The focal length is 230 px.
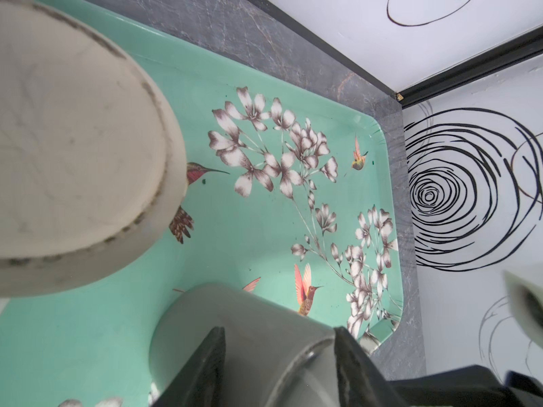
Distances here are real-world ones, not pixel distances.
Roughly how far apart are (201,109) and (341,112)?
7.72 inches

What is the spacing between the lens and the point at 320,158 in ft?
0.93

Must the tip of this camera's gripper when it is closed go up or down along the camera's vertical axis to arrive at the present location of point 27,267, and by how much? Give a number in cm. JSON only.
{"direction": "up", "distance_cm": 3.7}

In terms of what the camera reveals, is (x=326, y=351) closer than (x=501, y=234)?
Yes

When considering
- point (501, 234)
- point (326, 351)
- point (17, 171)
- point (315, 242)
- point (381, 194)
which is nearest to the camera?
point (17, 171)

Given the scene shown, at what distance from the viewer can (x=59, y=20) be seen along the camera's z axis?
0.07 meters

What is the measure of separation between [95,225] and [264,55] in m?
0.24

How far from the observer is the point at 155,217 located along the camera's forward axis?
81 millimetres

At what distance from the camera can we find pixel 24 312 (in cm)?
12.3

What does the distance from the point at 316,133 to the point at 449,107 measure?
378 mm

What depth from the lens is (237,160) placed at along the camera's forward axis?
21.0 cm

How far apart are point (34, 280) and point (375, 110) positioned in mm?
453

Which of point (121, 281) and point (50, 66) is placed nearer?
point (50, 66)

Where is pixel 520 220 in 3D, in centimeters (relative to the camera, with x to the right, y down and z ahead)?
(43.7, 2.7, 38.1)

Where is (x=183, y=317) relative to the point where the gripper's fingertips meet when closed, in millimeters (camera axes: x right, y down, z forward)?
(-59, 16, 53)

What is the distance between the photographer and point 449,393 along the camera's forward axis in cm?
12.8

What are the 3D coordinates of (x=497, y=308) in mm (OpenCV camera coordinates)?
(419, 180, 400)

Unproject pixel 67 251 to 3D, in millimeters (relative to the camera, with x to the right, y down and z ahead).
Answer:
(-56, 12, 65)

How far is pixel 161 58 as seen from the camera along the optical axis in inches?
6.98

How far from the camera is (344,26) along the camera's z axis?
33.4 centimetres

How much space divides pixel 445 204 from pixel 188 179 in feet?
1.71

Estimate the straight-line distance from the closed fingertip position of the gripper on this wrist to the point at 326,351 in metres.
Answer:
0.02

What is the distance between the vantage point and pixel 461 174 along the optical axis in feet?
1.47

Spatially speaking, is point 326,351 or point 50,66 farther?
point 326,351

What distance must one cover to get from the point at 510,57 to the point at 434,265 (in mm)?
378

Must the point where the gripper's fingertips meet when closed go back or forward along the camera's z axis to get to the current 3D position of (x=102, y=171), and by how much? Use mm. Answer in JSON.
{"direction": "back", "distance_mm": 22}

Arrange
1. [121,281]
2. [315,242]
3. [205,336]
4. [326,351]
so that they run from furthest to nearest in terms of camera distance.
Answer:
[315,242]
[121,281]
[205,336]
[326,351]
